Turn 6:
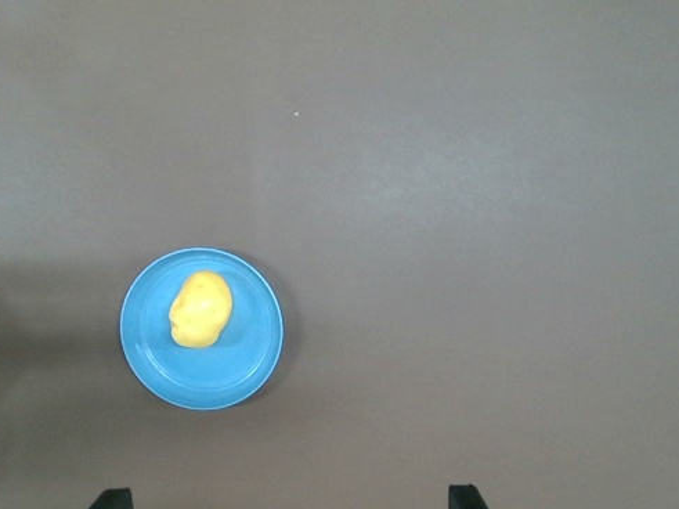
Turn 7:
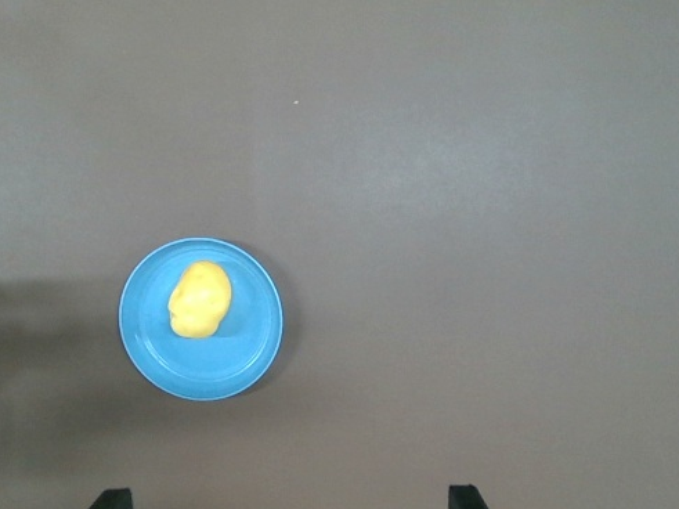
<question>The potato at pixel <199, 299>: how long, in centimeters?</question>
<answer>9.1 centimeters.</answer>
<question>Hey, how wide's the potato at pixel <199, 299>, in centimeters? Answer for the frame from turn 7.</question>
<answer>6.2 centimeters.</answer>
